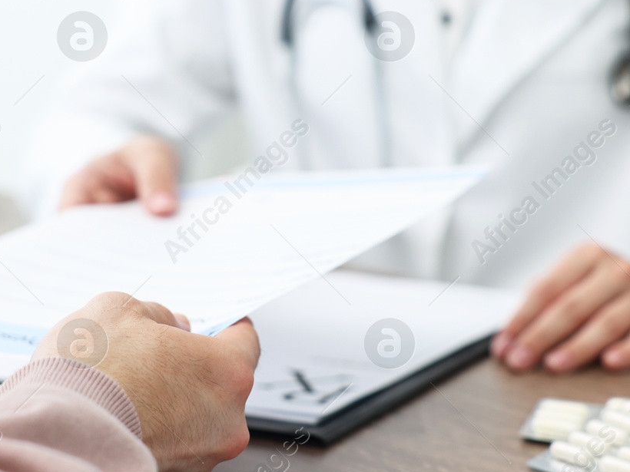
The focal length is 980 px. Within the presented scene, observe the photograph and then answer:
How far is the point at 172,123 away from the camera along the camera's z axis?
4.39 feet

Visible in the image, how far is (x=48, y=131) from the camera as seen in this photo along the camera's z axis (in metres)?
1.22

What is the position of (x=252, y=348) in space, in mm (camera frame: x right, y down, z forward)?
(-36, 63, 552)

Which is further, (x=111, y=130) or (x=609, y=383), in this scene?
(x=111, y=130)

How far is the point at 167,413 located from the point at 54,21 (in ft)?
7.64

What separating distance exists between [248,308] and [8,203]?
2.63 feet

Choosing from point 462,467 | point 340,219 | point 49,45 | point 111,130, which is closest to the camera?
point 462,467

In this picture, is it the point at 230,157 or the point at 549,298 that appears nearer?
the point at 549,298

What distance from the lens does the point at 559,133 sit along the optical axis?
1.22 meters

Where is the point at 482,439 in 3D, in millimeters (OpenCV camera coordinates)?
(108, 132, 654)

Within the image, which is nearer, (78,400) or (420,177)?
(78,400)

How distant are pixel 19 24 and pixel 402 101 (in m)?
1.67

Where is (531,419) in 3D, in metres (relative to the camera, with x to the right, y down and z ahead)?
(0.14, 0.12, 0.67)

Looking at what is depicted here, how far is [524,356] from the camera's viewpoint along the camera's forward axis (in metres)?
0.79

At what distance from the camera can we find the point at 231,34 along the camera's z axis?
137 cm

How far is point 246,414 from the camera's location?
2.12 ft

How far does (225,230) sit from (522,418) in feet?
0.87

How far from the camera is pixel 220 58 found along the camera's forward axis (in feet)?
4.57

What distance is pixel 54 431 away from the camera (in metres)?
0.40

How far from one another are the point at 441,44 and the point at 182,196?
452mm

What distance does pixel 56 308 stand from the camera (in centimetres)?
65

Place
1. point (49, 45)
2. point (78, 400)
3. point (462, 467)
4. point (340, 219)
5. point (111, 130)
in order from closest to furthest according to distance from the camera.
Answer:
point (78, 400)
point (462, 467)
point (340, 219)
point (111, 130)
point (49, 45)

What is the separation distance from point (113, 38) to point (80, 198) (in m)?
0.50
